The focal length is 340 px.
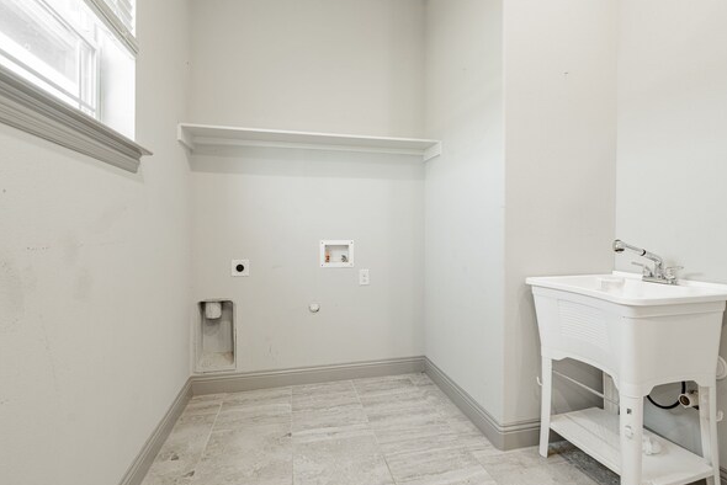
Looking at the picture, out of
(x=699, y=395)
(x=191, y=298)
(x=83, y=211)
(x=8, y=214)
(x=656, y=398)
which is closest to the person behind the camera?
(x=8, y=214)

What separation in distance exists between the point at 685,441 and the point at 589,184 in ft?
4.01

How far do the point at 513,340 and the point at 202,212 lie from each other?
6.62 feet

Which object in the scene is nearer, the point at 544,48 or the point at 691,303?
the point at 691,303

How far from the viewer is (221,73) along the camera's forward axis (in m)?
2.26

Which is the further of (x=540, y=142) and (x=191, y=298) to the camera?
(x=191, y=298)

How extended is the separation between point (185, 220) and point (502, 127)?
6.24 ft

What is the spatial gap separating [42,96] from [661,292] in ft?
7.11

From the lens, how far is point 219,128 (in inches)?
79.4

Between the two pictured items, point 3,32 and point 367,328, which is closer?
point 3,32

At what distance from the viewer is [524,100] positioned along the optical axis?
1625 millimetres

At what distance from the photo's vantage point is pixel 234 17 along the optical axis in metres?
2.26

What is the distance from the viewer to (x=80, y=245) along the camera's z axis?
1.07m

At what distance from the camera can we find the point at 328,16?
2.39 metres

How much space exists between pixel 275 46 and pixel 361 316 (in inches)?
79.2

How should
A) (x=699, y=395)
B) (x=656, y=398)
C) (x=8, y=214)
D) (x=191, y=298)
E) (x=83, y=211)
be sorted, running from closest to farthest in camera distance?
1. (x=8, y=214)
2. (x=83, y=211)
3. (x=699, y=395)
4. (x=656, y=398)
5. (x=191, y=298)

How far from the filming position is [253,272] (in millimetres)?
2340

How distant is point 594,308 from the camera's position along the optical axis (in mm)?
1303

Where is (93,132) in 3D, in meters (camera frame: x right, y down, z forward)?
(-0.86, -0.35, 1.09)

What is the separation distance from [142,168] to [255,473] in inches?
56.8

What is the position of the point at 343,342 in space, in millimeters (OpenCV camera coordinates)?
(-144, 728, 2484)

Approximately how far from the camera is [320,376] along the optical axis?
8.02 ft

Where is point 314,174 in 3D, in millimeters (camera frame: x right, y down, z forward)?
(-342, -488, 2396)
